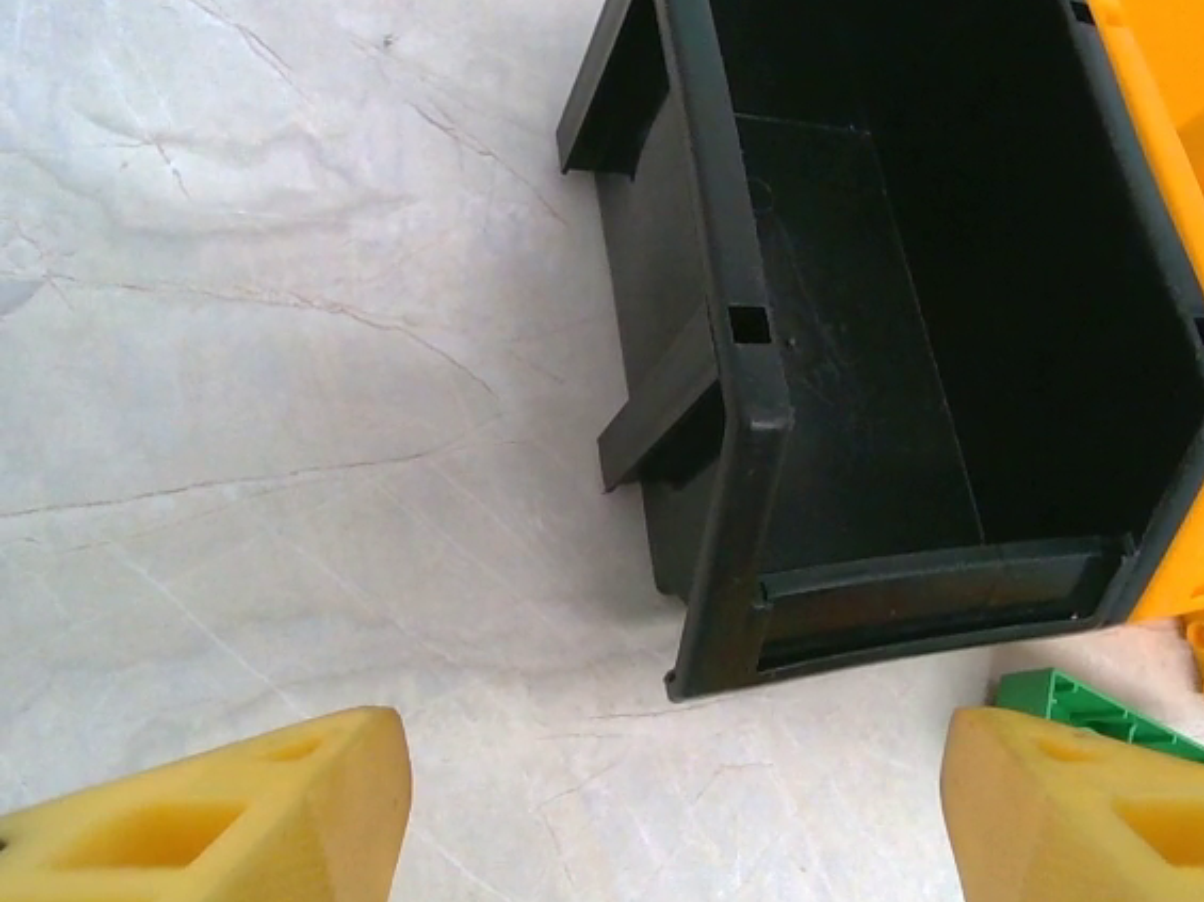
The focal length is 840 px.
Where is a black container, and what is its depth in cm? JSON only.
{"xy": [930, 414], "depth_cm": 24.5}
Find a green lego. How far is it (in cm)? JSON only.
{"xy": [1049, 694], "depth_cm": 20.2}
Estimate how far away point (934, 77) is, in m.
0.242
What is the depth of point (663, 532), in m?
0.190
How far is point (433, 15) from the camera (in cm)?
23.5
